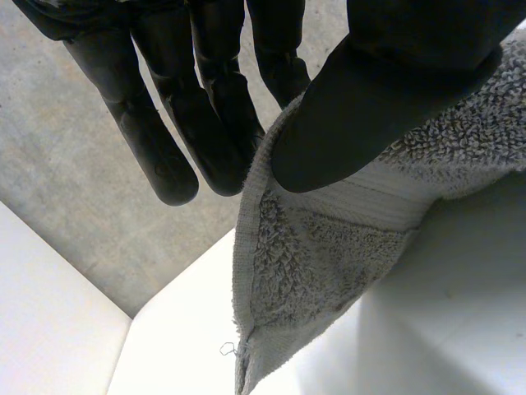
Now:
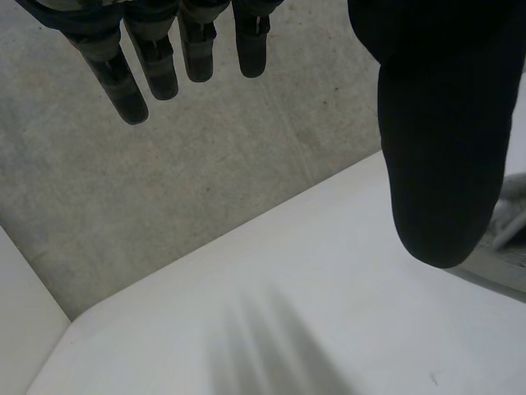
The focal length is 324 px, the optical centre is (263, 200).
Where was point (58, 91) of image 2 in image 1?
[70, 116]
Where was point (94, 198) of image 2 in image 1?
[125, 206]
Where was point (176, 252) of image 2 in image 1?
[209, 239]
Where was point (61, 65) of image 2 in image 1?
[66, 91]
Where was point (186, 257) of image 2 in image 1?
[220, 241]
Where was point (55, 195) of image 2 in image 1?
[90, 211]
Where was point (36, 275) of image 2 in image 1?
[92, 284]
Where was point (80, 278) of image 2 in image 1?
[131, 280]
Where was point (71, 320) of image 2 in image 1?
[131, 318]
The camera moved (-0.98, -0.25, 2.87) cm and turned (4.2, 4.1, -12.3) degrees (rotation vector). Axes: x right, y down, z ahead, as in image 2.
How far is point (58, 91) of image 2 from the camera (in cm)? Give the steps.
Same point in image 1: (70, 116)
Lens distortion: small
With the camera's turn undone = (70, 116) rotated by (-4.2, -4.1, 12.3) degrees = (63, 95)
Shift in x = 63 - 58 = 5 px, too small to triangulate
Depth by eye ~ 57.3 cm
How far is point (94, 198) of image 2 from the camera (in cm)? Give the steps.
Same point in image 1: (125, 206)
Lens distortion: small
With the camera's turn undone = (125, 206) rotated by (-4.2, -4.1, 12.3) degrees = (96, 197)
Shift in x = 96 - 94 = 2 px, too small to triangulate
Depth by eye ~ 61.3 cm
